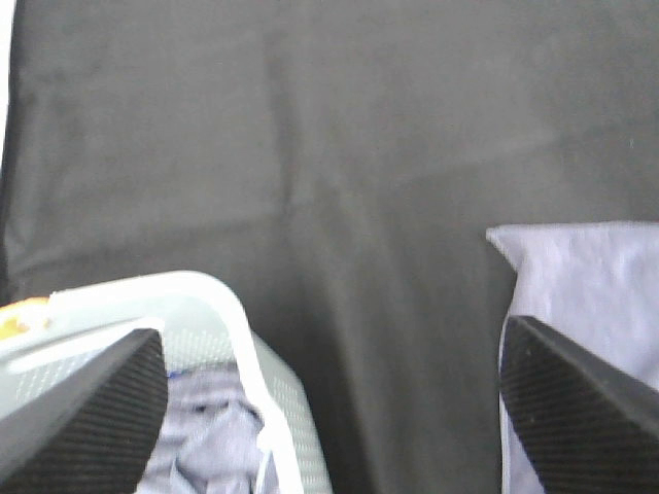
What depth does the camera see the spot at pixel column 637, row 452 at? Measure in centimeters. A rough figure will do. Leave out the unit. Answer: 7
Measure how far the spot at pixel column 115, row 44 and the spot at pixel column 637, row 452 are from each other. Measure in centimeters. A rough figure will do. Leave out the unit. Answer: 73
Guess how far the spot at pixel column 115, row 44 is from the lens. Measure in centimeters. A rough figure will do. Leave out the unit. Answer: 67
